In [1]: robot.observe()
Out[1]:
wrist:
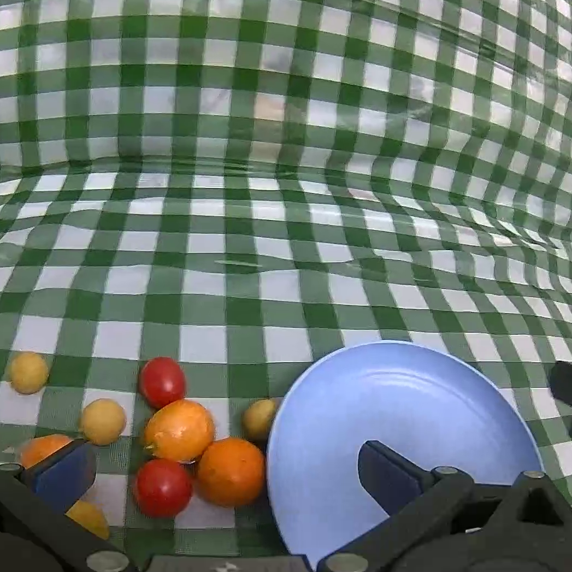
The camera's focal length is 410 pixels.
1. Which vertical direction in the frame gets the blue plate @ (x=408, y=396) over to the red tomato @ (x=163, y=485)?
Down
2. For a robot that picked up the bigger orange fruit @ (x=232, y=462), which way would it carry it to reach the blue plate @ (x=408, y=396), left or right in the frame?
Right
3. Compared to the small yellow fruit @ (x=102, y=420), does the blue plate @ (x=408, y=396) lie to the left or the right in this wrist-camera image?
Right
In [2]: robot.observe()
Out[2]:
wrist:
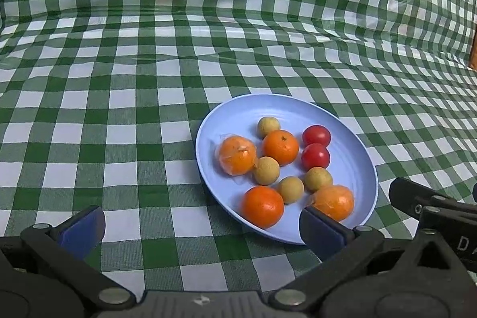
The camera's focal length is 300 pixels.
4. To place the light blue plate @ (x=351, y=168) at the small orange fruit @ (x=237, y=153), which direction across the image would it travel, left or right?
Left
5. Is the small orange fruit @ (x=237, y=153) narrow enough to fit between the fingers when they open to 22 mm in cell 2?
No
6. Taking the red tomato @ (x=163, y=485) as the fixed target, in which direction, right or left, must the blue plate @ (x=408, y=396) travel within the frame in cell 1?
Left
